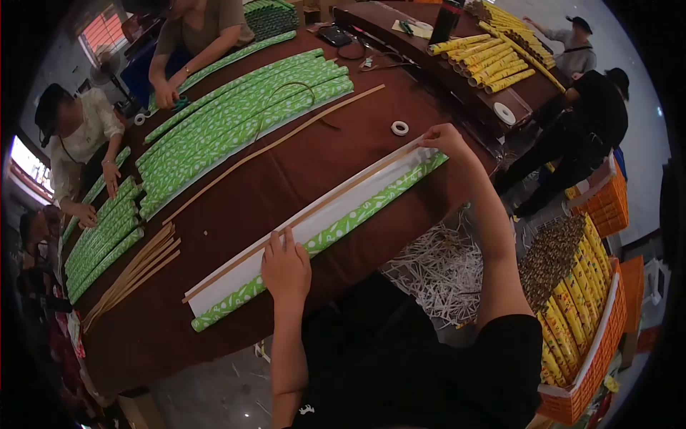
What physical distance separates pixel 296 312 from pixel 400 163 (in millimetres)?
375

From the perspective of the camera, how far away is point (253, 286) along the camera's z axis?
0.365 meters

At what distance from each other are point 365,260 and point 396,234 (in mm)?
79

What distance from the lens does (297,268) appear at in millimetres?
359

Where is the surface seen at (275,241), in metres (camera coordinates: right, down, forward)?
(-0.123, 0.048, 0.388)

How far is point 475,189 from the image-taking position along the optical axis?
0.361 metres

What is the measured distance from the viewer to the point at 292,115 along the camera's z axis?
0.515 m

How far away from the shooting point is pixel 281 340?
0.316 meters

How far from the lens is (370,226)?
1.385 ft

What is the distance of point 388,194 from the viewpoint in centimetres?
43.2

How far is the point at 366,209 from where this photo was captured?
1.381 ft

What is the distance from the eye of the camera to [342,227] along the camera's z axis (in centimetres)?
41.2

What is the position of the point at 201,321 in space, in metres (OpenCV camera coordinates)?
(-0.284, 0.213, 0.336)

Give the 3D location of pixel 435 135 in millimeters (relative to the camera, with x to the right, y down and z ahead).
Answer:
(205, -177, 432)
